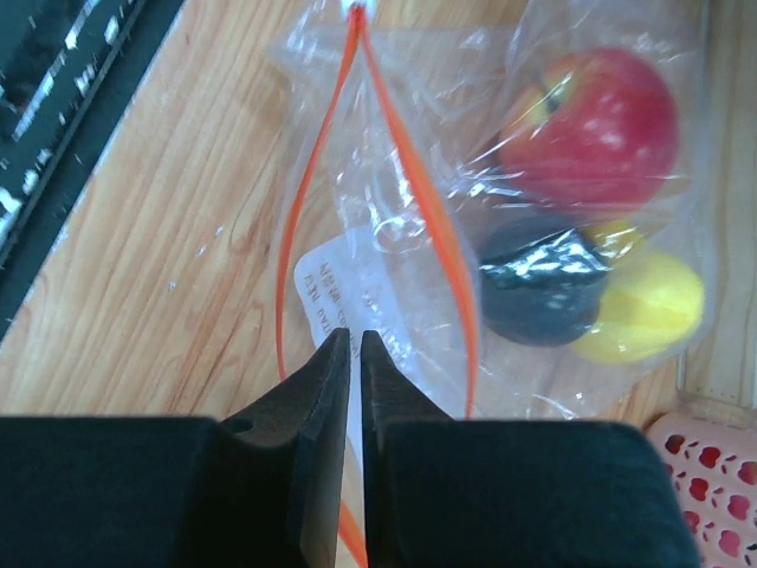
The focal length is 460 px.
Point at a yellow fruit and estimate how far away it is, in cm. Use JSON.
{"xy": [653, 301], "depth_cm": 22.6}
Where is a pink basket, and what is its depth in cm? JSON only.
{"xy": [711, 458], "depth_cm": 30.3}
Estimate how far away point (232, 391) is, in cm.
19.0
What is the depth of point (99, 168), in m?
0.159
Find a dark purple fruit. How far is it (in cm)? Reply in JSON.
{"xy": [542, 269], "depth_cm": 20.9}
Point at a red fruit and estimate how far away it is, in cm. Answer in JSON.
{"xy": [589, 135], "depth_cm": 20.4}
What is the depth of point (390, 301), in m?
0.222
